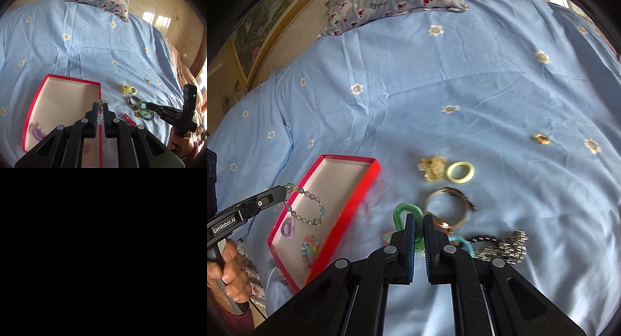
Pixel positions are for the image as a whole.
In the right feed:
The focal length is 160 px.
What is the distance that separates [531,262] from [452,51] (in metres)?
0.511

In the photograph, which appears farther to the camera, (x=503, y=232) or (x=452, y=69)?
(x=452, y=69)

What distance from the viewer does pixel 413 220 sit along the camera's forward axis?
114 mm

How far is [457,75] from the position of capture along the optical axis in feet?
1.193

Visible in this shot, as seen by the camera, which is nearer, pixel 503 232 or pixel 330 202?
pixel 503 232

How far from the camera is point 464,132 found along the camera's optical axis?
0.917 ft

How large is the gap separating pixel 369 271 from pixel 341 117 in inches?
22.57

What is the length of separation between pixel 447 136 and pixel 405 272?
0.242 m

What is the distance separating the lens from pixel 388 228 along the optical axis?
8.34 inches

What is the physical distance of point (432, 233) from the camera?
0.320ft

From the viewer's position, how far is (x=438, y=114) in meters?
0.350

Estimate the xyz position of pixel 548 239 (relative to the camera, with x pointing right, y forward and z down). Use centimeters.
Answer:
(14.4, 12.2, 6.8)

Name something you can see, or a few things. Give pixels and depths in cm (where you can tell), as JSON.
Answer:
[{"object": "blue ring", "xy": [462, 243]}, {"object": "box", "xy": [349, 157], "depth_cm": 32.7}, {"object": "yellow ring", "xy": [461, 172]}, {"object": "watch", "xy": [450, 207], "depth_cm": 20.2}, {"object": "gold brooch", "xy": [432, 168], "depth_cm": 23.1}, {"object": "green bangle", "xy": [403, 209]}]

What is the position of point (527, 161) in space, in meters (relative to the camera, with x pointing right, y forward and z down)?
(0.154, 0.183, -0.022)

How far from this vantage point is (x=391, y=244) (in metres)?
0.089

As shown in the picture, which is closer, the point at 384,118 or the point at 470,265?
the point at 470,265

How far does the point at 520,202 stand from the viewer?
0.165m

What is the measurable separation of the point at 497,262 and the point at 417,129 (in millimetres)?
310
